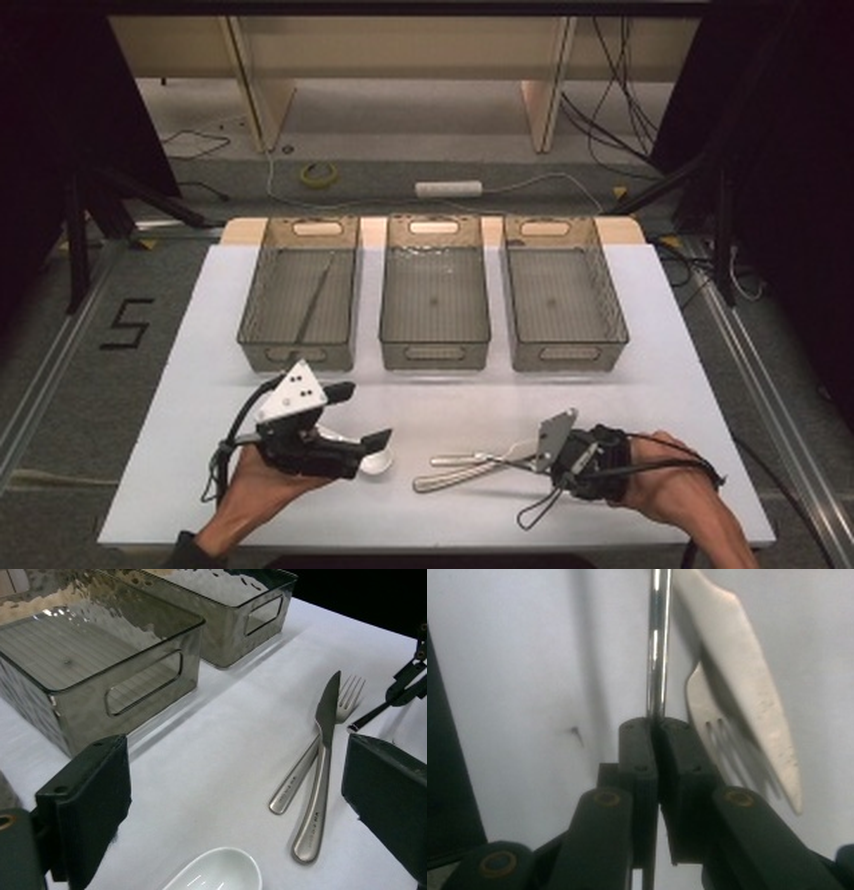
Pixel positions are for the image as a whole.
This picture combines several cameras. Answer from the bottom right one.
Depth of the spot at [761, 745] from the viewer (inches)? Leave out the unit.
5.6
i need the depth for the spot at [583, 636]
In inches, please. Leave out the unit.
5.3
Tell me the distance from the camera to the spot at [476, 724]. In inches, please. Leave out the unit.
5.1
the depth at the spot at [472, 736] (inches)? Leave out the unit.
5.1
How far back is the spot at [811, 670] relative to the spot at [560, 583], as seen by the camera (inches)? Leave out the unit.
1.1
If I'm looking through this camera, how far away is the spot at [690, 636] (inches)? Leave out the unit.
5.7
